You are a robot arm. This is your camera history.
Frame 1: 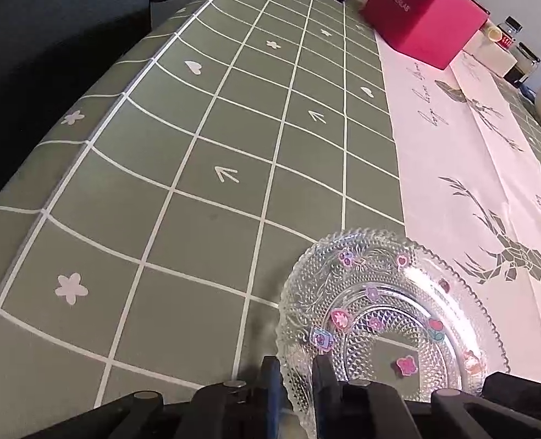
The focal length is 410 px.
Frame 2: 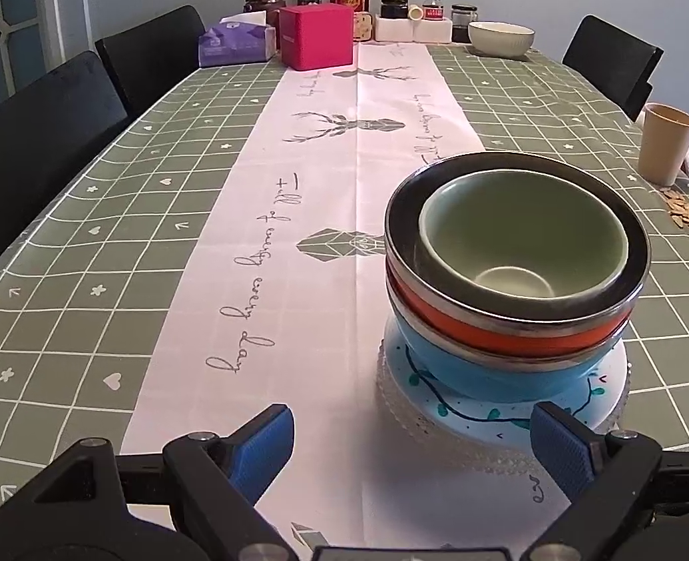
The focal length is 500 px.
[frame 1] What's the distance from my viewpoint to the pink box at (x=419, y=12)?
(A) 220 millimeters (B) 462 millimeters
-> B
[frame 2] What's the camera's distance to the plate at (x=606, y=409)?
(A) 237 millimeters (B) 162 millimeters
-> A
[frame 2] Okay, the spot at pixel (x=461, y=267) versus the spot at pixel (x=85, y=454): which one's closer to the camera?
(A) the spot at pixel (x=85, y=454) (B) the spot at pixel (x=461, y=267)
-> A
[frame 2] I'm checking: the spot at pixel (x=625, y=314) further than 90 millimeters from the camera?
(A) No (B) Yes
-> B
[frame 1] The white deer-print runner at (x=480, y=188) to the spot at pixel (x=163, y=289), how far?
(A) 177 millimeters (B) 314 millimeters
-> B
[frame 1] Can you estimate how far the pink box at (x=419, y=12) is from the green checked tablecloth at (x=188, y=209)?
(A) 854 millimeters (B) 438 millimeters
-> B
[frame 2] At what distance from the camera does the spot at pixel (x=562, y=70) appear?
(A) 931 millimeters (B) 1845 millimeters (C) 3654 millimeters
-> A
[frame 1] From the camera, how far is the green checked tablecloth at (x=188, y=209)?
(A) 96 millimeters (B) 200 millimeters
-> B
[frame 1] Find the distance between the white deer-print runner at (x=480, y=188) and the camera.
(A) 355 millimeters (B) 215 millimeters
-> A
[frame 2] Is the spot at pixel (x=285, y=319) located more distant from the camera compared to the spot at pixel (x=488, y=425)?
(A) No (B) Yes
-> B
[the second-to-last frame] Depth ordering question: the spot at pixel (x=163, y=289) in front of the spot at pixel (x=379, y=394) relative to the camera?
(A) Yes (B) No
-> B
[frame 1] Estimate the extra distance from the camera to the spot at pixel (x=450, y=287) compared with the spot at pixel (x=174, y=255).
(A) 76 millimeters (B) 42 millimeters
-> B
